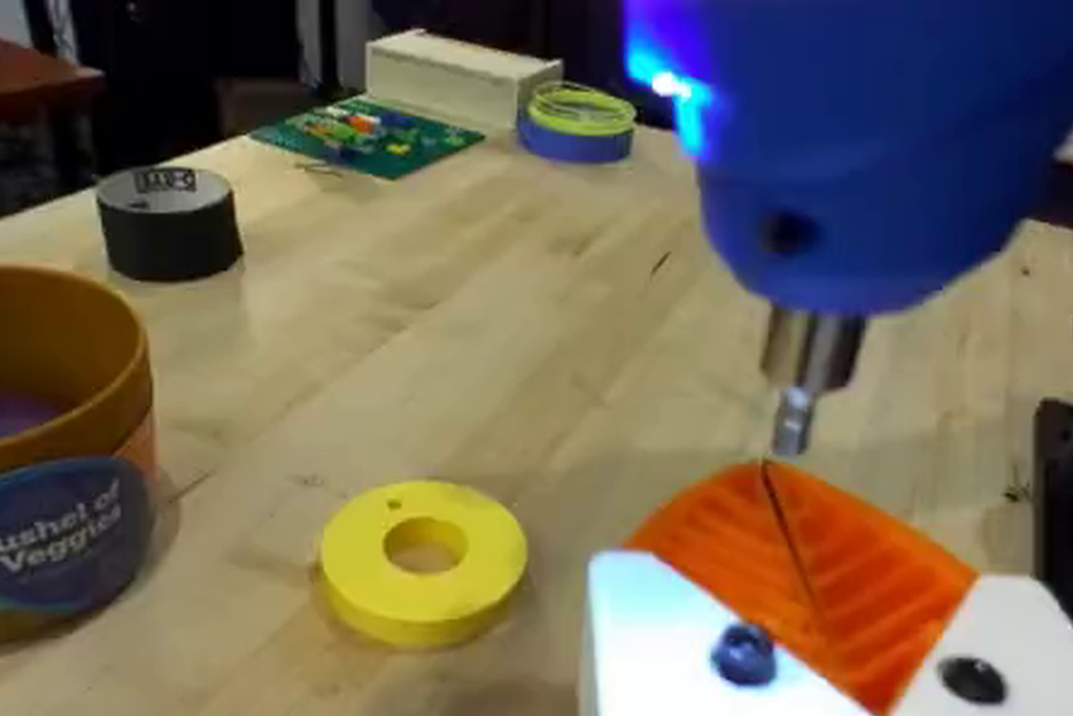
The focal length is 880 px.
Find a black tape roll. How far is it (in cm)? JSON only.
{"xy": [167, 223], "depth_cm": 57.0}
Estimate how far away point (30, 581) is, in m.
0.320
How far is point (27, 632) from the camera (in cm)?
34.1
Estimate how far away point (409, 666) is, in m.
0.351
